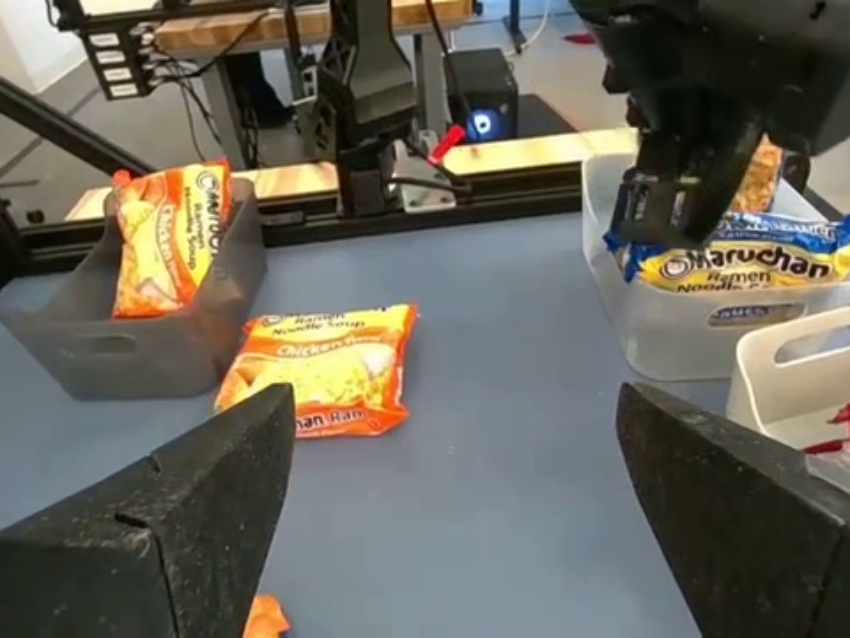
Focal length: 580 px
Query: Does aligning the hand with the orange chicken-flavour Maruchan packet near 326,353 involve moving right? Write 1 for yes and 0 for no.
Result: 0
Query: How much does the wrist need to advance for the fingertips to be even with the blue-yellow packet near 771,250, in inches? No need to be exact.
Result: 9 inches
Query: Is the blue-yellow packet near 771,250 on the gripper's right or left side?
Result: right
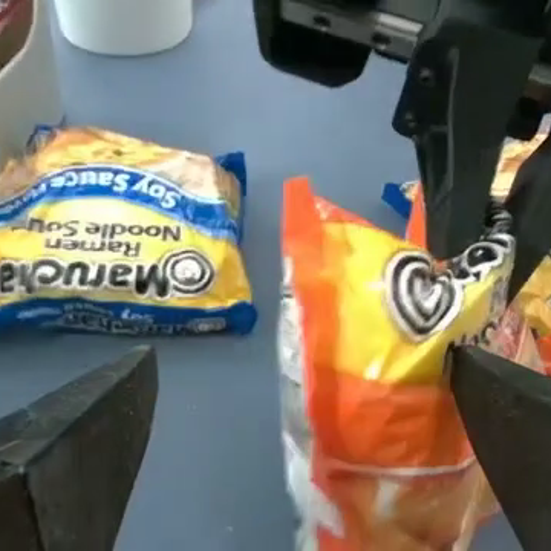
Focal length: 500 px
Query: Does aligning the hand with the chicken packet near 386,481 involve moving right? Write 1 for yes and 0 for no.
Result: 1
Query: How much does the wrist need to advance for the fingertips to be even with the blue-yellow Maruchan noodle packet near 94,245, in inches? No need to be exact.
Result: 4 inches
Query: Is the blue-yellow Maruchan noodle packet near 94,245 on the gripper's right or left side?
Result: left
